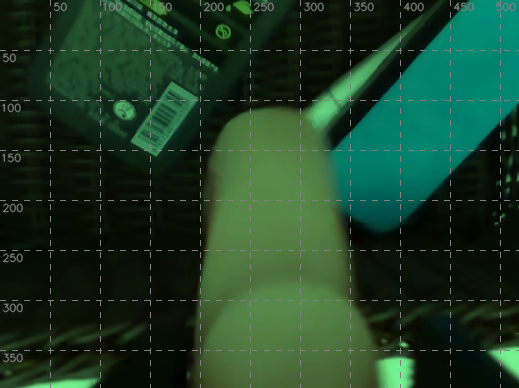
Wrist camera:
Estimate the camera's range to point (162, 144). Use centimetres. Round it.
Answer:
Approximately 24cm.
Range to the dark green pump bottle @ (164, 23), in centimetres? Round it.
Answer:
Approximately 21cm.
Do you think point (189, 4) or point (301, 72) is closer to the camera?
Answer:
Point (189, 4).
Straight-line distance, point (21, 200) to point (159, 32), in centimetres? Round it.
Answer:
Approximately 10cm.
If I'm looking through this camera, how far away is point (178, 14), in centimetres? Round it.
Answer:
Approximately 21cm.
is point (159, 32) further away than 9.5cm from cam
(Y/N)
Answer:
Y.
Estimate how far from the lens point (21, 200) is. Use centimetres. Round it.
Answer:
Approximately 28cm.
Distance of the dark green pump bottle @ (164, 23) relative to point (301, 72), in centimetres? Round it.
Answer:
Approximately 9cm.
